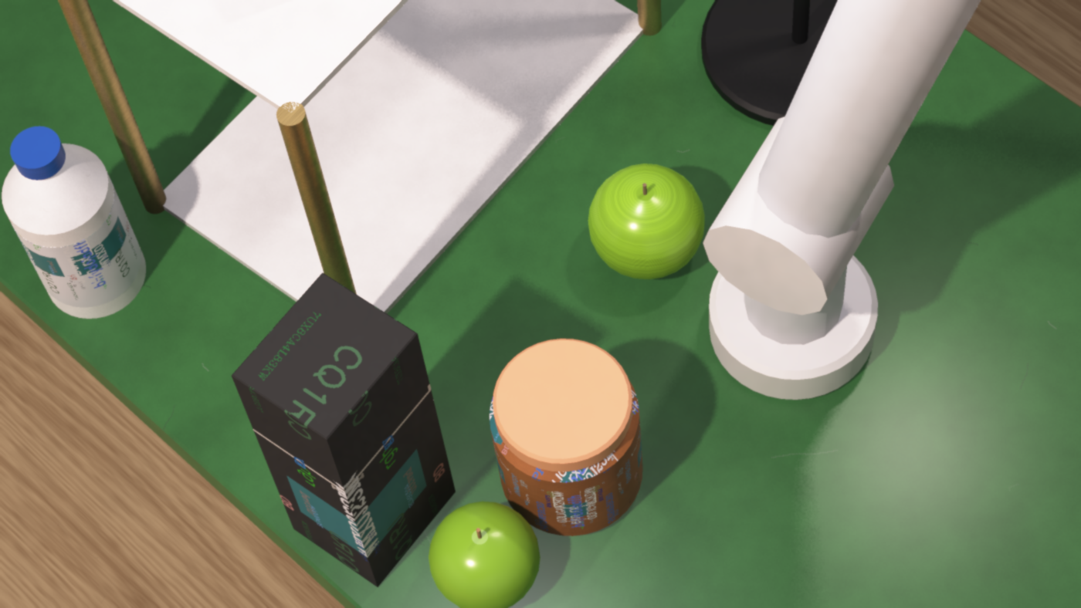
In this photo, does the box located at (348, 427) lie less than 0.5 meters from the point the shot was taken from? No
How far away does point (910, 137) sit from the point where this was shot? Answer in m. 1.49
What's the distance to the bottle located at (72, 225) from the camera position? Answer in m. 1.37
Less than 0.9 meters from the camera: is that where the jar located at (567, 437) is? No
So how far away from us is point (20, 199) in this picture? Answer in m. 1.37
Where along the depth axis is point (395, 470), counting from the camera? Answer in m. 1.29
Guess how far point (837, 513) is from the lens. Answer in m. 1.37
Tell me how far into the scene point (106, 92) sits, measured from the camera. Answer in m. 1.38
